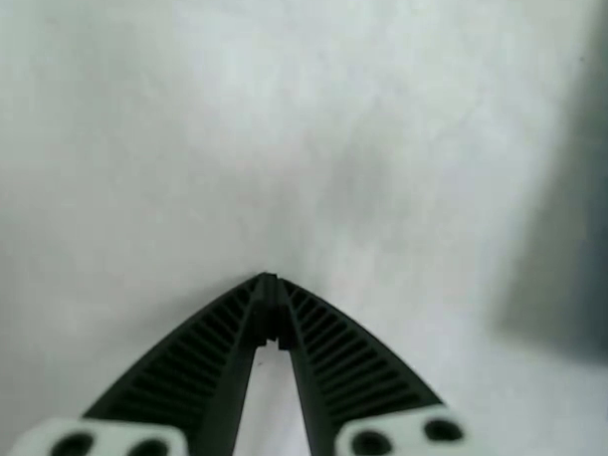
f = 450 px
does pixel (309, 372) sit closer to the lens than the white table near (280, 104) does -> Yes.
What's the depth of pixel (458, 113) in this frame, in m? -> 0.118 meters from the camera.
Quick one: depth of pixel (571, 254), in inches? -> 4.7 inches from the camera.
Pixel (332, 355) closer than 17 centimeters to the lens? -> Yes.
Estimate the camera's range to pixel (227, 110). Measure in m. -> 0.122 meters, roughly.
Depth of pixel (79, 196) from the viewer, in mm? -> The camera is 126 millimeters from pixel (79, 196).
